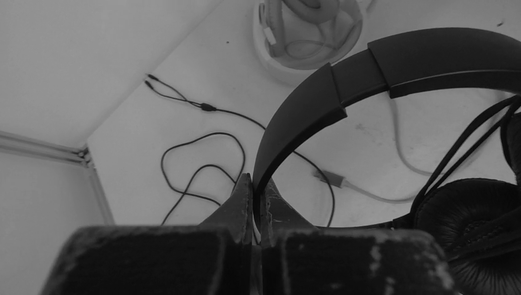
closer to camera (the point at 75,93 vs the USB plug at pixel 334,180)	the USB plug at pixel 334,180
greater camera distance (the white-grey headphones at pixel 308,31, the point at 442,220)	the white-grey headphones at pixel 308,31
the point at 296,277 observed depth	31 millimeters
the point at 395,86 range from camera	75 millimeters
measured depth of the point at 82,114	627 millimeters
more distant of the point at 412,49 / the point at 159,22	the point at 159,22
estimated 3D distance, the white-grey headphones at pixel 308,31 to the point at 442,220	430 millimeters
